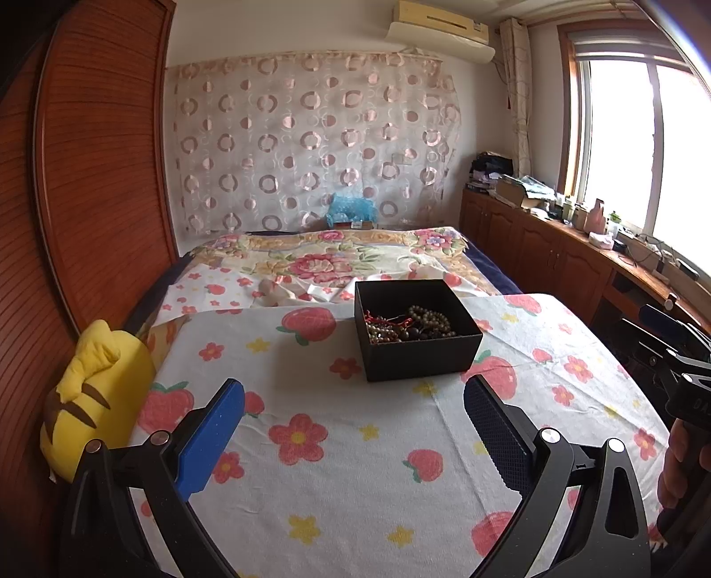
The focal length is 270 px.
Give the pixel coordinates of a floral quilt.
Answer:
(333,258)

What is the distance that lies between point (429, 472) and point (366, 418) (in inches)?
3.29

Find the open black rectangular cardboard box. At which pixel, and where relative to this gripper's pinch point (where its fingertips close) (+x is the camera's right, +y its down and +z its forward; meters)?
[422, 356], offset (0.071, 0.022, 0.147)

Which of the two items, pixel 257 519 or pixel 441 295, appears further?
pixel 441 295

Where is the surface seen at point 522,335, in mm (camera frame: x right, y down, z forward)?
(257, 50, 363)

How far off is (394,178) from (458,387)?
2.051 meters

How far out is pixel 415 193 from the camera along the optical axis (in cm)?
207.7

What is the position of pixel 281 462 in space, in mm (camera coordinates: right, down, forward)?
(-65, 142, 207)

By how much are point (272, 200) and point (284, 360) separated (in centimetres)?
192.9

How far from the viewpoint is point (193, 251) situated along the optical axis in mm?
1188

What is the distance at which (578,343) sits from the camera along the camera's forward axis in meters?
0.341

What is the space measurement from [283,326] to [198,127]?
2079 mm

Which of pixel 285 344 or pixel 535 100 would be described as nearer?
pixel 285 344

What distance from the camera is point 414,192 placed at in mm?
2072

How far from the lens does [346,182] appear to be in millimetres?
2006

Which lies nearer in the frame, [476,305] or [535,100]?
[476,305]

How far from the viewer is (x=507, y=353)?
0.329 m

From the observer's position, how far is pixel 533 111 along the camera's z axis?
57.23 inches

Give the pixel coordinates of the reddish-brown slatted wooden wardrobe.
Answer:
[102,178]

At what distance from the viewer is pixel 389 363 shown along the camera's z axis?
278mm
